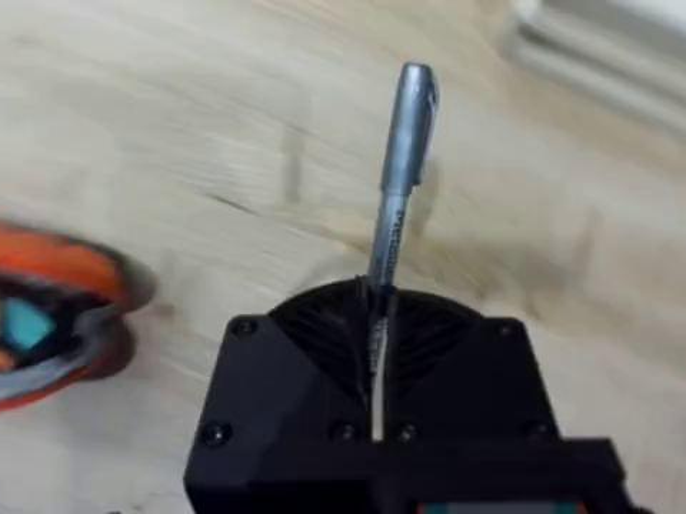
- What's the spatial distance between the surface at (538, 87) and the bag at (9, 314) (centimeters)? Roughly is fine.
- Roughly 37 centimeters.
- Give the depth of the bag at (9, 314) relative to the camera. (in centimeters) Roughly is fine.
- Roughly 33 centimeters.
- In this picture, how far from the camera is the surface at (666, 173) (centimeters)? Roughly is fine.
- Roughly 36 centimeters.
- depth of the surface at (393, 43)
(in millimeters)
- Roughly 364 millimeters.
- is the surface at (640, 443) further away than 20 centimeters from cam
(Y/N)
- Y.
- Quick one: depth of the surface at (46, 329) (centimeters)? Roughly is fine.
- Roughly 33 centimeters.
